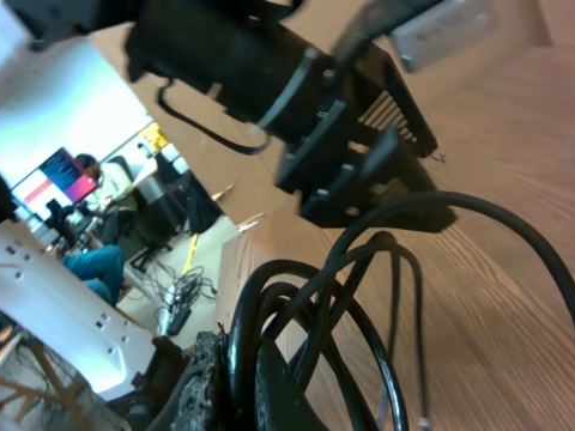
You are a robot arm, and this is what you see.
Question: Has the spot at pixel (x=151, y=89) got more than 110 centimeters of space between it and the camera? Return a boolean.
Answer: false

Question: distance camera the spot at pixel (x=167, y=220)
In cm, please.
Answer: Roughly 393 centimeters from the viewpoint.

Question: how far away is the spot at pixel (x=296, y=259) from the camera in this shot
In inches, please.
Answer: Estimated at 29 inches.

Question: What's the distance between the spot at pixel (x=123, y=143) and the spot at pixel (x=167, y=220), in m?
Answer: approx 0.90 meters

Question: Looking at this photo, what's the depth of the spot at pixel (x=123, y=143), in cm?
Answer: 381 centimeters from the camera.

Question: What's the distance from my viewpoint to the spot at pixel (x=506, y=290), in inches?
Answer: 17 inches.

